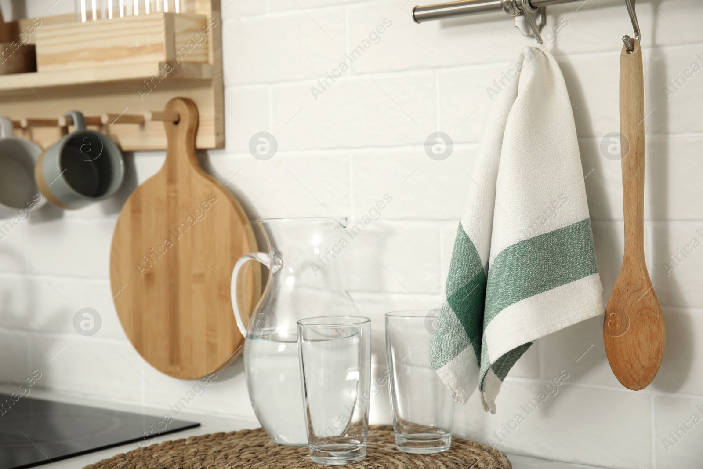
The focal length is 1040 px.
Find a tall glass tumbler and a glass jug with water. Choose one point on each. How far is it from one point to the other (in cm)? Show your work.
Tall glass tumbler: pixel (417, 385), depth ~ 100.5 cm
Glass jug with water: pixel (283, 310), depth ~ 103.8 cm
Gap in the image plane ~ 15.0 cm
Depth gap = 103.8 - 100.5 = 3.3 cm
Distance = sqrt(gap in the image plane**2 + depth gap**2) = sqrt(15.0**2 + 3.3**2) = 15.4 cm
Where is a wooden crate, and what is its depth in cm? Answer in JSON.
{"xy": [123, 42], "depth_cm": 118.2}
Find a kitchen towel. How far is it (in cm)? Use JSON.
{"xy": [517, 237], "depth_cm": 95.0}
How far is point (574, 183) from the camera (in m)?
0.957
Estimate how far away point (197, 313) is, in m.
1.199
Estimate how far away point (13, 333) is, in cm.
138.9
